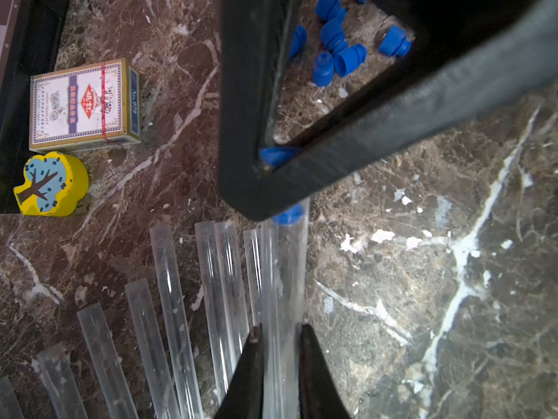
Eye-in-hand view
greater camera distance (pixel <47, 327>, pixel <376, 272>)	pixel <47, 327>
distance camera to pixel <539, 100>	158 mm
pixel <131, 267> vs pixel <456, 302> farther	pixel <131, 267>
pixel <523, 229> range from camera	155 mm
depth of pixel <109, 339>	187 mm
